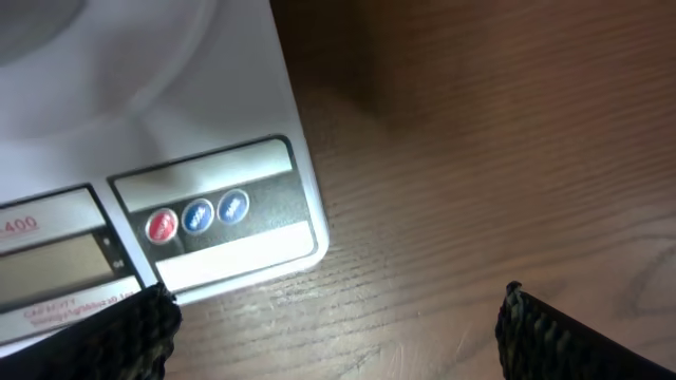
**Question:** Estimate depth: the spot at pixel 4,176. I need it in inches. Leave out the unit.
**Answer:** 4.6

**Question:** Which one is deeper in the image, the spot at pixel 567,223 or the spot at pixel 167,112?
**Answer:** spot at pixel 567,223

**Question:** How much distance lies between the spot at pixel 392,331 and the spot at pixel 327,308, point to point, in inches? Leave out the unit.
**Answer:** 1.6

**Question:** Not the pixel distance, the real one: how far is the spot at pixel 167,112 from the spot at pixel 567,223, in inches? Leave out the unit.
**Answer:** 8.1

**Question:** Range to the spot at pixel 128,152, in inches? Leave out the unit.
**Answer:** 4.8

**Question:** Tell me the distance from the camera to the spot at pixel 327,308. I need it in inches. Leave out the unit.
**Answer:** 6.9

**Question:** Tell me how far into the scene the spot at pixel 392,331 sits, measured from the camera. I need it in inches. Leave out the unit.
**Answer:** 7.3

